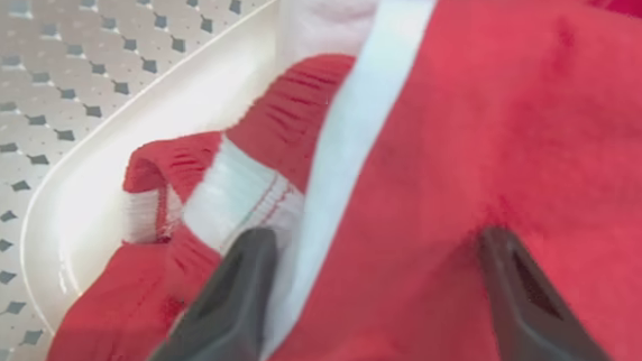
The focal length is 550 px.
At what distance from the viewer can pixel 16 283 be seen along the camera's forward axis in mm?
188

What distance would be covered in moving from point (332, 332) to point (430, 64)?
0.053 metres

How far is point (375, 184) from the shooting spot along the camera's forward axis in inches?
3.75

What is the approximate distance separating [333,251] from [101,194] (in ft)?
0.478

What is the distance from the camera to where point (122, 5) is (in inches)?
6.53

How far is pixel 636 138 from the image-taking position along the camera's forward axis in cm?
9.5

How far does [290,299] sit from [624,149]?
68 millimetres

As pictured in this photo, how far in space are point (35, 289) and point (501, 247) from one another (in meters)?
0.165

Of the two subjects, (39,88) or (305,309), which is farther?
(39,88)

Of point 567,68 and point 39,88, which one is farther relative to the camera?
point 39,88

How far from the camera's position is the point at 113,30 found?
0.172 meters

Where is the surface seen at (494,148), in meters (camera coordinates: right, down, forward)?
(0.031, -0.006, 0.096)

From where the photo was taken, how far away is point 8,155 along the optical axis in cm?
17.9

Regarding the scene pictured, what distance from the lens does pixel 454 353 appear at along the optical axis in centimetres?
10.5

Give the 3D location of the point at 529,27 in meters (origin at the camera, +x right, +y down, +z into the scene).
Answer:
(0.036, -0.026, 0.091)

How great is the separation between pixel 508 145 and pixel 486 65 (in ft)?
0.052

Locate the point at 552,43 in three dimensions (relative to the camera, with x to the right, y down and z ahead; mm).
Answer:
(40, -24, 91)

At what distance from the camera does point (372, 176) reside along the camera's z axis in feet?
0.311

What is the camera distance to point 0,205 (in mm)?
183

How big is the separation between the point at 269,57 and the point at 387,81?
13.4 cm
